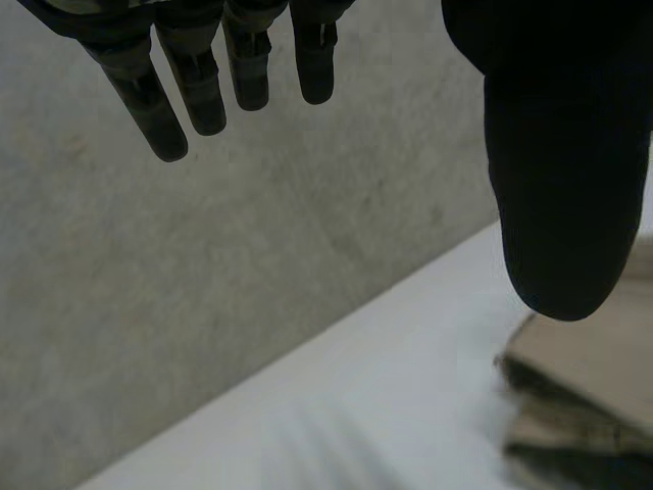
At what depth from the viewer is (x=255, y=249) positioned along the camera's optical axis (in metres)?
0.621

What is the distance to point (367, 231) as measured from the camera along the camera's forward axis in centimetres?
67.9

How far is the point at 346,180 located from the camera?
664 mm

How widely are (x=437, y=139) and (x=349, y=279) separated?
0.975ft

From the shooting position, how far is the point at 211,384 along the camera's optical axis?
0.606 metres

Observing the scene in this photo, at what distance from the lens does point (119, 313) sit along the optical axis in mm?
563

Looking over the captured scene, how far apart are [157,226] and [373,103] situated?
15.69 inches

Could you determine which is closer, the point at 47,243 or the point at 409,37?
the point at 47,243

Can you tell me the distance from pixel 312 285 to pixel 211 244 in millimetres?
171

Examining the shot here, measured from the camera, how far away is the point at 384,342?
0.566 m

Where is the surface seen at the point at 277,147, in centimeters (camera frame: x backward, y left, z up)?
(-62.5, 7.9, 15.8)

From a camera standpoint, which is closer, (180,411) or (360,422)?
(360,422)

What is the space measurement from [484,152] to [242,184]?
0.453m

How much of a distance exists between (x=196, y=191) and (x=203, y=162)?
44 millimetres

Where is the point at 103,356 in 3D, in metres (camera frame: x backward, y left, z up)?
(-0.559, 0.315, -0.152)

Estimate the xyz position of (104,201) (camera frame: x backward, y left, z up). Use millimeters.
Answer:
(-552, 309, 65)

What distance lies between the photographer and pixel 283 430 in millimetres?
483

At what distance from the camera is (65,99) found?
1.743ft

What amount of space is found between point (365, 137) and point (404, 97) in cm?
10.4

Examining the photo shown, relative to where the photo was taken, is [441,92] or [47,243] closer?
[47,243]

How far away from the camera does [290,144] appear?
2.072ft
